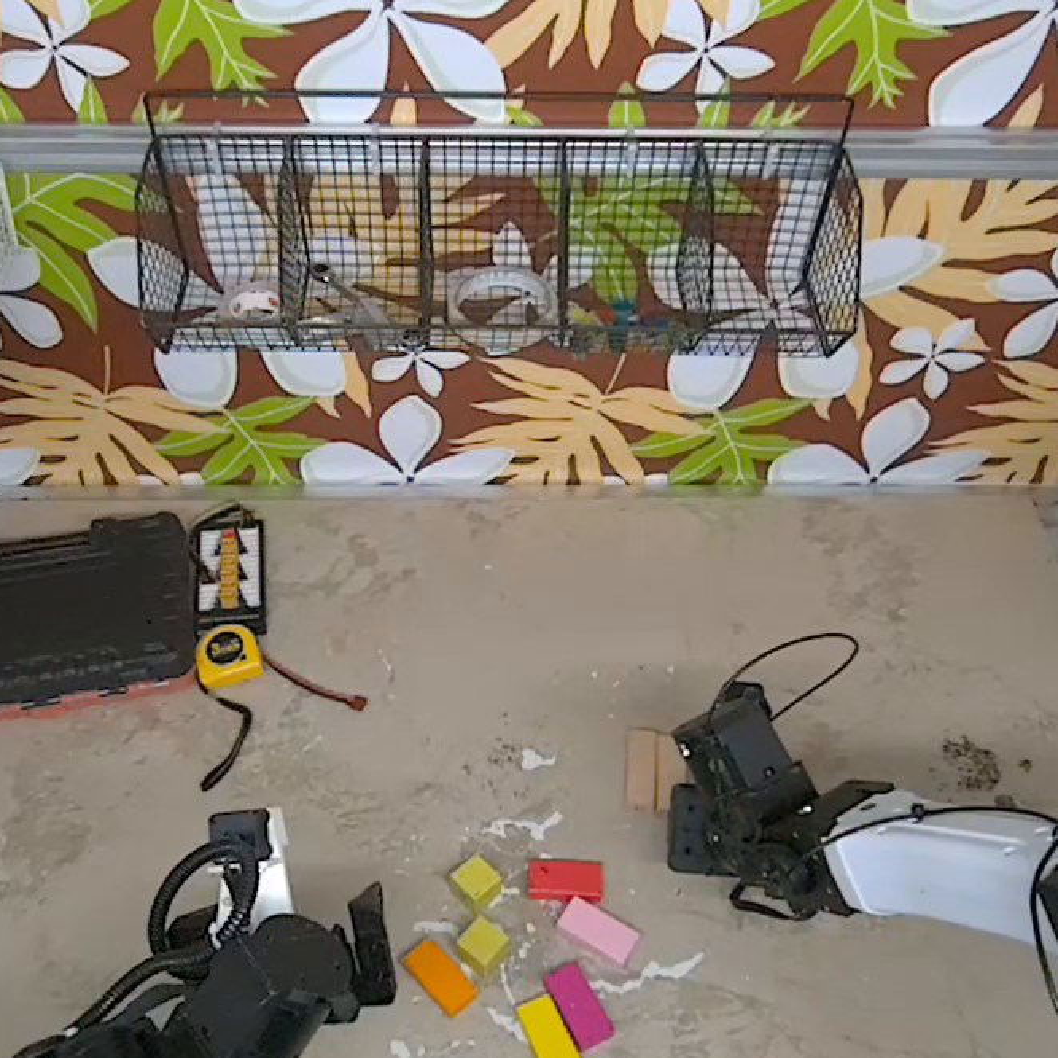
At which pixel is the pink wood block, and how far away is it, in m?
(583, 920), 0.922 m
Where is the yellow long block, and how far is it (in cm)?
(551, 1039), 87.1 cm
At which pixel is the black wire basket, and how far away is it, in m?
(344, 225), 1.009 m
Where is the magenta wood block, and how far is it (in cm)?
(589, 1020), 87.9 cm
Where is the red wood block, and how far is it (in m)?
(543, 880), 0.941 m
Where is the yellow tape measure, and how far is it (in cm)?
(229, 654), 106.7 cm
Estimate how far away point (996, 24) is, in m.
0.881
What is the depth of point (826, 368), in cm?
115.3
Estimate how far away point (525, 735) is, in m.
1.034
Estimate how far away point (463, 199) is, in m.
0.968
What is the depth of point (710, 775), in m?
0.783
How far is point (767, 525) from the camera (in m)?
1.212
